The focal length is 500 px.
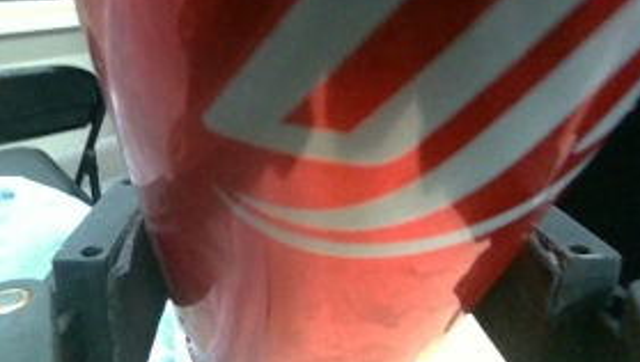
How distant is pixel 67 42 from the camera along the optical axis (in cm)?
142.1

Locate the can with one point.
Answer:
(375, 124)

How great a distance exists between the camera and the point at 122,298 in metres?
0.069

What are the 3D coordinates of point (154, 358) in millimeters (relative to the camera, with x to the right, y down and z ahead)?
(-54, 58, 157)

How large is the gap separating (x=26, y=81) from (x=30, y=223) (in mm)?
734

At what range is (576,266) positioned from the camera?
0.074 meters

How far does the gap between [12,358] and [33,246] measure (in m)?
0.192

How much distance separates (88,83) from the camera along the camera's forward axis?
0.923m

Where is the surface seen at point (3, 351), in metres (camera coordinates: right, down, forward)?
(-0.035, 0.019, 0.052)

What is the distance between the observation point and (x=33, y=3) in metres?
1.314

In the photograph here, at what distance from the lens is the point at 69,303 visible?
66 mm

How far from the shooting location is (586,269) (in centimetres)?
7.4

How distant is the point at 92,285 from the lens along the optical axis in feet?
0.215
